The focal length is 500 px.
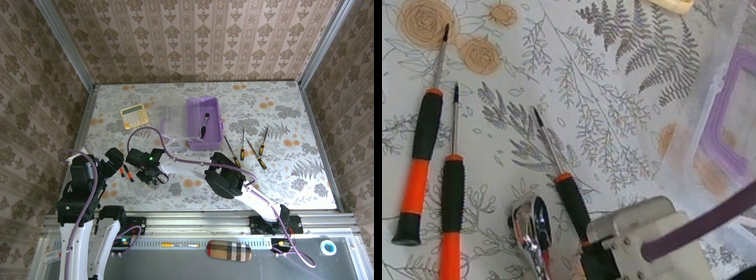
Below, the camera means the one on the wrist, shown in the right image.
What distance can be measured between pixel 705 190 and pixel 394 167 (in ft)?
0.785

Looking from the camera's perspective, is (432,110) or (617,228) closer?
(617,228)

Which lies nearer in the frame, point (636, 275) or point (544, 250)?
point (636, 275)

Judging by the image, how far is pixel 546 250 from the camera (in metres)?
0.320

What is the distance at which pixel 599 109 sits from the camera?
1.237ft

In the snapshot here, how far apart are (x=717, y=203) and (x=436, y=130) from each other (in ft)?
0.740

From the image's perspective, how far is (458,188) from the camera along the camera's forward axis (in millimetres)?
301

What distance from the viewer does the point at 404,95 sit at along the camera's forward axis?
1.016 feet

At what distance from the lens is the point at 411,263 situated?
289 mm

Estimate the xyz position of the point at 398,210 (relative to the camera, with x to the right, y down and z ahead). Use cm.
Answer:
(-9.8, 4.0, 29.2)

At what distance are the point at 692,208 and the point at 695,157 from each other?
0.043 metres

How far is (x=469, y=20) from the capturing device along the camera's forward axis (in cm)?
34.4

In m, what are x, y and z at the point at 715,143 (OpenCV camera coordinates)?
(0.123, 0.002, 0.415)

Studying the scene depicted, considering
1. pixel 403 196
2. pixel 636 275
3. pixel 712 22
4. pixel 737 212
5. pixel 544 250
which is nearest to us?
pixel 737 212

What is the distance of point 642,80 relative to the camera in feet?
1.326

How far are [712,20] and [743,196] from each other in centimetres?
33.7

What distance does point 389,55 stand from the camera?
0.311 m

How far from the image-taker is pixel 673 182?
39.2cm

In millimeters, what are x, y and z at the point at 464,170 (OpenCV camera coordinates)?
(-65, 19, 316)

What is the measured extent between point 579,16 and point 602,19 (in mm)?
22

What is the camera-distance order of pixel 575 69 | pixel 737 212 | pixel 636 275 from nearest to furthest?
1. pixel 737 212
2. pixel 636 275
3. pixel 575 69

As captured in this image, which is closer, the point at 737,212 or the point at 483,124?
the point at 737,212

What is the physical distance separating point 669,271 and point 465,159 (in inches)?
6.09
